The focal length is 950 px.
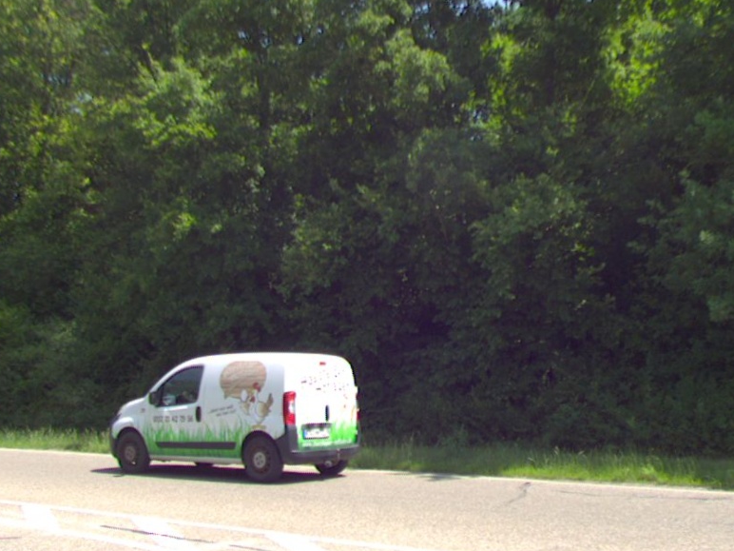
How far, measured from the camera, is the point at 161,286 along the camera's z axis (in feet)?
72.1

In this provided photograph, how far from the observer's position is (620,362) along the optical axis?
19.4m

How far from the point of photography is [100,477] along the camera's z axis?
13636mm

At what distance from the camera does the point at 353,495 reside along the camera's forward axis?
1101cm

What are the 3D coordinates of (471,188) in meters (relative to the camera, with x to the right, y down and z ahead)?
(1.93, -1.53, 17.71)

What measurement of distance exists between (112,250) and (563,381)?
15986mm

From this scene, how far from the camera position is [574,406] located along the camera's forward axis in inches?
661

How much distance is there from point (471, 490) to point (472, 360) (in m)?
7.27

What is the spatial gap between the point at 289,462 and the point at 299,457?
16 cm

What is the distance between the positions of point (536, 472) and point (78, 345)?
16.1m

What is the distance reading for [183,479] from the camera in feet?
42.9

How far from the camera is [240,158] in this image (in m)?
21.3

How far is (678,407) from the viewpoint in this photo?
15.3 m

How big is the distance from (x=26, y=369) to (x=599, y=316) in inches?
649

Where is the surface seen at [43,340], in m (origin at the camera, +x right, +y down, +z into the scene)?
(-8.97, 1.76, 26.22)

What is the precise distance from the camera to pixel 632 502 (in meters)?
10.2

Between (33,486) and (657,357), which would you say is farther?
(657,357)

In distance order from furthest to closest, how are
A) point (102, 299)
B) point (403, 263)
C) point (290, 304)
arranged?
point (102, 299) > point (290, 304) > point (403, 263)

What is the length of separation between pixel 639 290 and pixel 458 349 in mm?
3931

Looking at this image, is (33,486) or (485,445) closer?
(33,486)

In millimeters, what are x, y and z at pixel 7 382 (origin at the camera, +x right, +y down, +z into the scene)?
(-9992, 2900, 26228)

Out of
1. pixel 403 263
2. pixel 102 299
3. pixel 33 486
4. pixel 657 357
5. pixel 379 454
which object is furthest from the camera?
pixel 102 299
